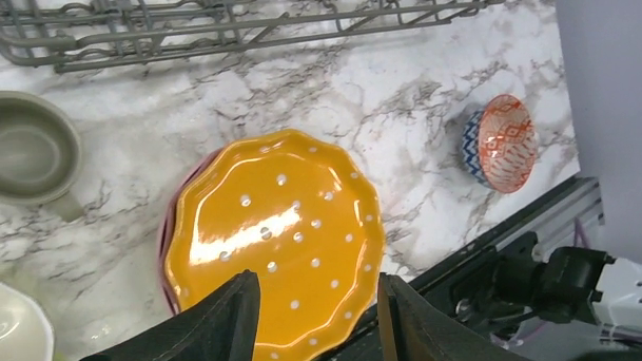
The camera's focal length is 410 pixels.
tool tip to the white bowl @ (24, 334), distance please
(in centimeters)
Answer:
26.3 centimeters
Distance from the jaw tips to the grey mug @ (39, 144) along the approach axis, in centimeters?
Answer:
14.7 centimeters
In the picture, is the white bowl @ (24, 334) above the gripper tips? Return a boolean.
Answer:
false
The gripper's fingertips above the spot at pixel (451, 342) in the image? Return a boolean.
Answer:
true
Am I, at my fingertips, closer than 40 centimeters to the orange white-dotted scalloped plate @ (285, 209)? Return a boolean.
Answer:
true
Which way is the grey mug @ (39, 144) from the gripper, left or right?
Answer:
left
